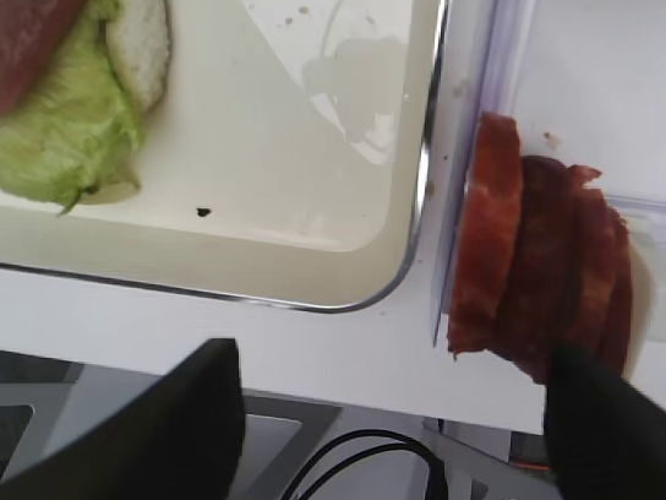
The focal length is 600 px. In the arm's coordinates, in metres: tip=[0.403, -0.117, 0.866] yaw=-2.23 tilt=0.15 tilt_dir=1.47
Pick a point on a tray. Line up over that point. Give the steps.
Tray: at (306, 156)
Going straight down, the gripper lands at: (424, 222)
Offset right in the picture ~ -0.043 m
Offset up in the picture ~ 0.013 m
Picture right, in the arm's axes = (cos(yaw), sin(yaw)) = (cos(-2.23), sin(-2.23)) = (-0.612, -0.790)
Picture up, in the arm's axes = (-sin(yaw), cos(yaw)) = (0.790, -0.612)
Move = offset right * picture right + offset up * picture up = -0.043 * (-0.612, -0.790) + 0.013 * (0.790, -0.612) = (0.037, 0.026) m
New position = tip + move = (0.403, -0.117) + (0.037, 0.026) = (0.440, -0.091) m
Distance to move = sqrt(0.037**2 + 0.026**2) = 0.045 m
Lined up before the move (within 0.02 m)? 0.045 >= 0.02, so no
